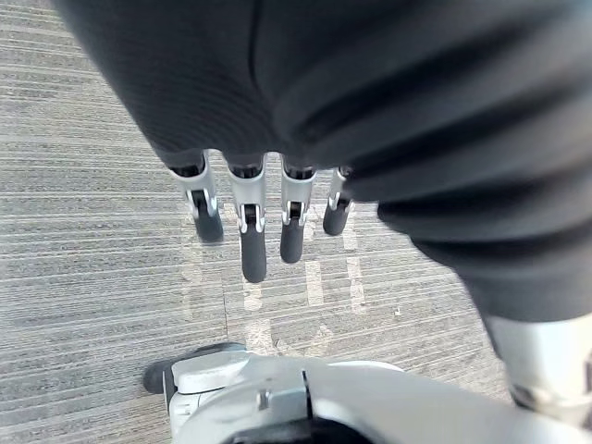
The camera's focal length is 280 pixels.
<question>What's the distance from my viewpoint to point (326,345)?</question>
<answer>25.8 inches</answer>
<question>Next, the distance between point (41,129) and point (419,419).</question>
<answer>28.3 inches</answer>
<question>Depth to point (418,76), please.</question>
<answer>2.0 inches</answer>
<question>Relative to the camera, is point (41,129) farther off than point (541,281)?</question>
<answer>yes</answer>
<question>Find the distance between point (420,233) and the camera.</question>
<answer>2.9 inches</answer>
